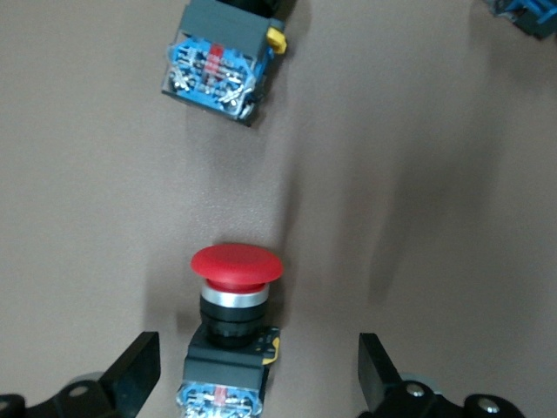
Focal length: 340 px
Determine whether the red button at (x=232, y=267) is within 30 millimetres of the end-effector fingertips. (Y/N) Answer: N
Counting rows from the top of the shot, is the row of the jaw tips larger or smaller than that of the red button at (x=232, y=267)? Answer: larger
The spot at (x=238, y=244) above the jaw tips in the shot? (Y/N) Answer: Y
